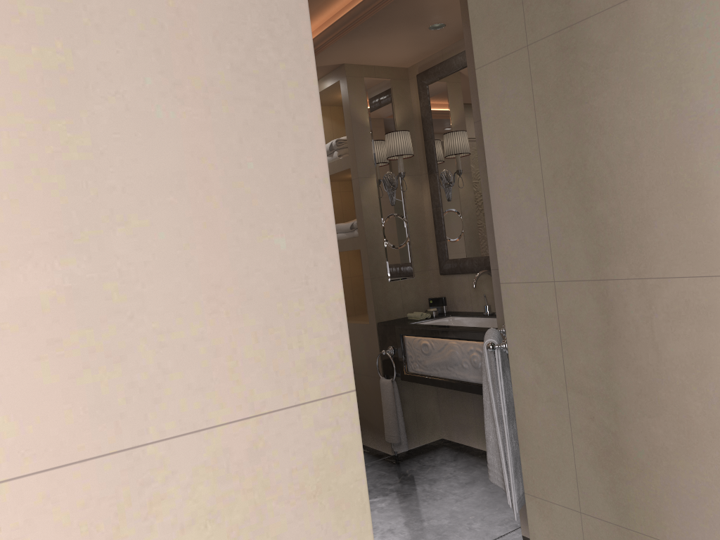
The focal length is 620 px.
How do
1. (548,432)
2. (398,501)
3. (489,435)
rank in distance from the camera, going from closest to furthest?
(548,432), (489,435), (398,501)

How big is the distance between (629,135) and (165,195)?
48.2 inches

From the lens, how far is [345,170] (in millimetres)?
4080

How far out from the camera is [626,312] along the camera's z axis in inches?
59.2

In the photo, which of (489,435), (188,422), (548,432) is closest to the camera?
(188,422)

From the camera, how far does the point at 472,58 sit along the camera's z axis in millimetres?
2624

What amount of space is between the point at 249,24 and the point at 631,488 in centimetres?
146

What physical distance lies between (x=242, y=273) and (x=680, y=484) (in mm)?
1302

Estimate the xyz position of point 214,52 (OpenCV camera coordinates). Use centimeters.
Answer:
(-13, -20, 57)

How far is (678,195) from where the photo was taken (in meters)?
1.36

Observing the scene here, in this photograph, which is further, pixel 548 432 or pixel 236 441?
pixel 548 432

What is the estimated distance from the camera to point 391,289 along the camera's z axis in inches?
158

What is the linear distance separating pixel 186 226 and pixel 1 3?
8.7 inches

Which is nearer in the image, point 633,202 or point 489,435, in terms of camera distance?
point 633,202

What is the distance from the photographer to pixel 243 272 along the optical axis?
22.8 inches

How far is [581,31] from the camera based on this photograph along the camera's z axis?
1518 millimetres

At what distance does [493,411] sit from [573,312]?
66 centimetres

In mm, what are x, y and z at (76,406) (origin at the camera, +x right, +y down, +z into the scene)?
(-227, 110, 500)

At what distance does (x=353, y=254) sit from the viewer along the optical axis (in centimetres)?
469

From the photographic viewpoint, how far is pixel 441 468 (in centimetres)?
363

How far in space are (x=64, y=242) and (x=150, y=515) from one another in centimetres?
24

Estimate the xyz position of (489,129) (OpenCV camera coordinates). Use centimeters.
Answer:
(38, -41, 181)

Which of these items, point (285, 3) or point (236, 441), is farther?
point (285, 3)
